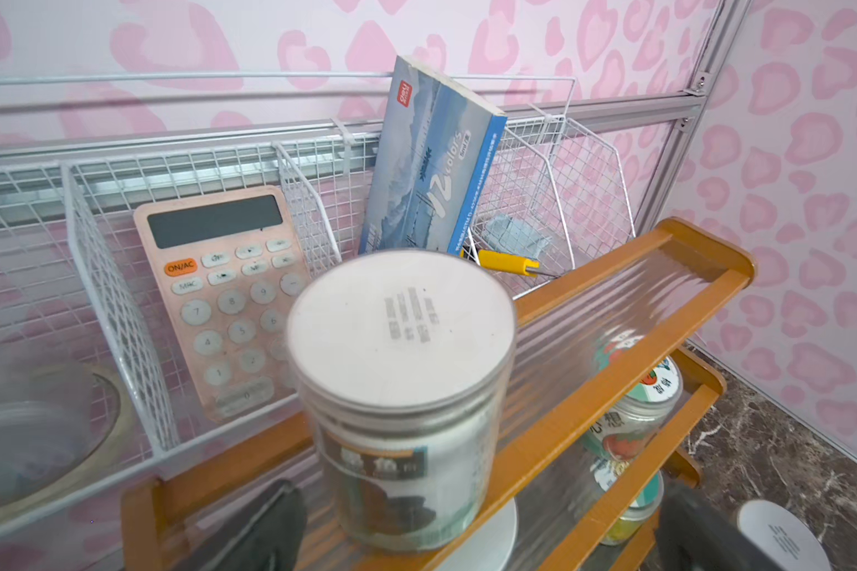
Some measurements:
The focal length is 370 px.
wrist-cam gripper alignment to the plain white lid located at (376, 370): 31 mm left, 15 mm up
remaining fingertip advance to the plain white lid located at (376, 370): 30 mm
